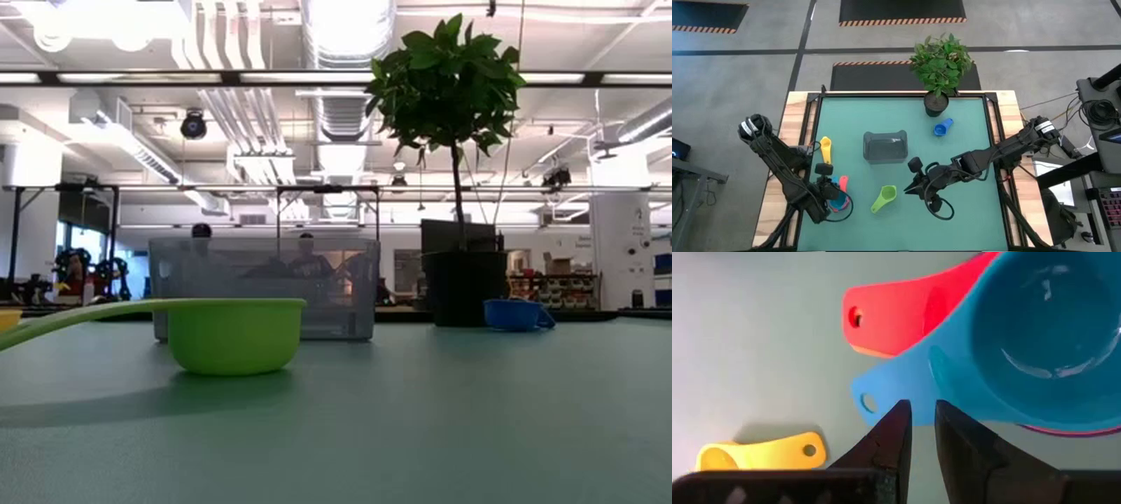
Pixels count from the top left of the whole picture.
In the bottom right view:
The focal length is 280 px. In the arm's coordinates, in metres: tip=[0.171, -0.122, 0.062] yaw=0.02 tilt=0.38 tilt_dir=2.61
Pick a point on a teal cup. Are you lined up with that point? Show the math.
Teal cup: at (1059, 342)
Going straight down, the gripper lands at: (949, 376)
Offset right in the picture ≈ 0.052 m
Offset up in the picture ≈ 0.027 m
Picture right, in the arm's axes = (cos(yaw), sin(yaw)) = (cos(0.02), sin(0.02)) = (1.000, 0.020)
Picture up, in the arm's axes = (-sin(yaw), cos(yaw)) = (-0.020, 1.000)
Move = offset right * picture right + offset up * picture up = 0.052 * (1.000, 0.020) + 0.027 * (-0.020, 1.000) = (0.051, 0.028) m
Goal = tip + move = (0.171, -0.122) + (0.051, 0.028) = (0.222, -0.094) m
Distance to move = sqrt(0.051^2 + 0.028^2) = 0.058 m
Lined up (within 0.02 m)? 0.058 >= 0.02, so no
